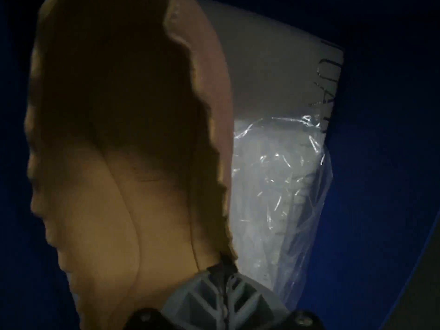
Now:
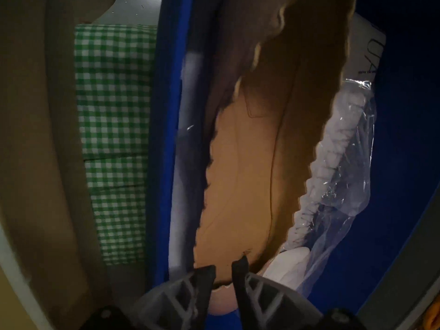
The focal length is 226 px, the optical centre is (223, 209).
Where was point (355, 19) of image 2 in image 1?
[295, 34]
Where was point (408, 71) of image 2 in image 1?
[375, 95]
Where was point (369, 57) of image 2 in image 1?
[321, 83]
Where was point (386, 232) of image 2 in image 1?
[355, 310]
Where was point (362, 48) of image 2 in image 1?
[309, 72]
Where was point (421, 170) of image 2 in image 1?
[396, 234]
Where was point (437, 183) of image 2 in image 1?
[419, 255]
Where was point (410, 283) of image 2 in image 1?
out of view
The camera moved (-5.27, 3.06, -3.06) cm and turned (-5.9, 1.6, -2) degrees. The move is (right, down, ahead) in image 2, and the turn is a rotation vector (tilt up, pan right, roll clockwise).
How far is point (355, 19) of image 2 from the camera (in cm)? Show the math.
In image 1: (295, 34)
Lens distortion: too large to triangulate
Depth ≈ 12.6 cm
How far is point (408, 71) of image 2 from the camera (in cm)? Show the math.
In image 1: (375, 95)
Lens distortion: too large to triangulate
Depth ≈ 12.9 cm
